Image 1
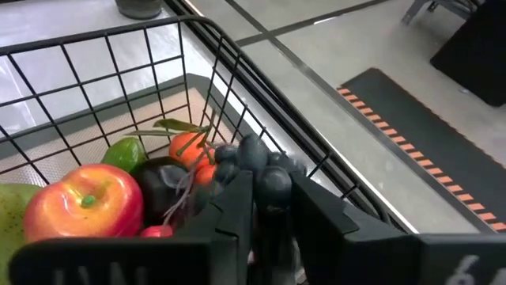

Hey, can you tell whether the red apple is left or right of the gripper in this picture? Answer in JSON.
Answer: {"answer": "left"}
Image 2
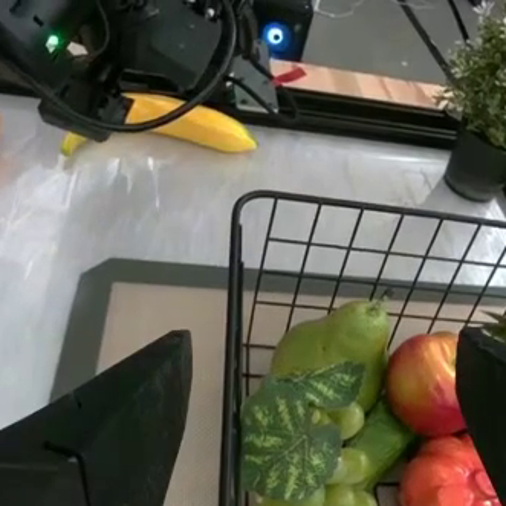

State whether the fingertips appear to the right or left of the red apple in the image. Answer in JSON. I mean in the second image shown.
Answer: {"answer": "left"}
